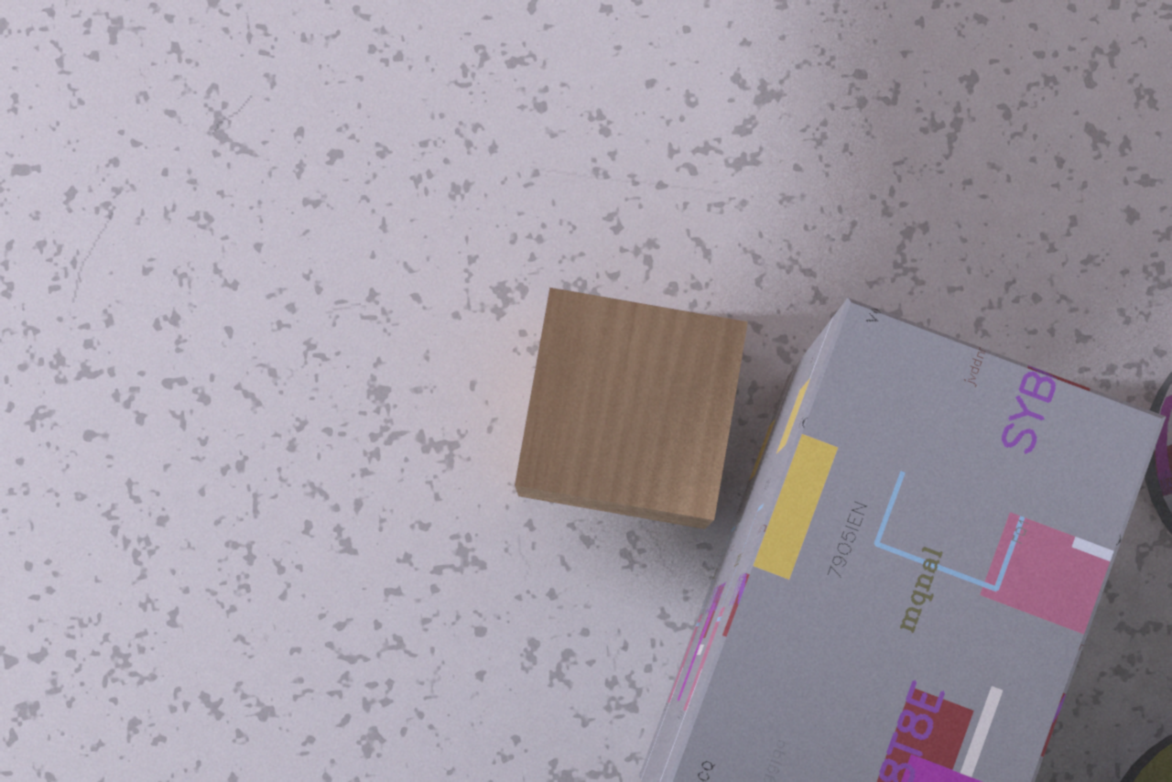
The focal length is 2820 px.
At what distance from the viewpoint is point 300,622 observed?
68.8 centimetres

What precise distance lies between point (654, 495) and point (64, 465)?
0.495 ft

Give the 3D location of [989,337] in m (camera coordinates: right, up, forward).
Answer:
(0.099, 0.013, 0.695)

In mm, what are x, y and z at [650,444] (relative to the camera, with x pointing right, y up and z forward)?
(15, -12, 646)

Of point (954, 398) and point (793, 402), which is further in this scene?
point (793, 402)

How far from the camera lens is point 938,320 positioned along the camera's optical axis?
2.281ft

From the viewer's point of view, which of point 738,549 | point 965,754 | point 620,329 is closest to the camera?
point 965,754

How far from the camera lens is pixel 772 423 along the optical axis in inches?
26.71

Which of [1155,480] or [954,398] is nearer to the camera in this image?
[954,398]

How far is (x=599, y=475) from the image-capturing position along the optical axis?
645 mm

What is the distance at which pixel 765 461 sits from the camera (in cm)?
64.0

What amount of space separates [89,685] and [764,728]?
0.713ft

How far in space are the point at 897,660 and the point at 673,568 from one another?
159 millimetres

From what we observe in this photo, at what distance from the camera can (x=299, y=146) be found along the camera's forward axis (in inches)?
27.51

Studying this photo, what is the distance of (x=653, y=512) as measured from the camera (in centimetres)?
65.6

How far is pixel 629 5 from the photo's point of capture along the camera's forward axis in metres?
0.702

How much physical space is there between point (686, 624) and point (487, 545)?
2.06 inches

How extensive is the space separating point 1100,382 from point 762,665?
7.58 inches

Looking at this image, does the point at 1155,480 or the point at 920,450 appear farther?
the point at 1155,480

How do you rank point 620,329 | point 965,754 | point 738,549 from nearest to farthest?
point 965,754 < point 738,549 < point 620,329

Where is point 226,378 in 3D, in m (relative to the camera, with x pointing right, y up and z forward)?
(-0.088, 0.003, 0.693)

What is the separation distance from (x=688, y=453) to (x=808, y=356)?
0.138 ft

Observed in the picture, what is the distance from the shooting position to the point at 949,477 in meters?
0.538
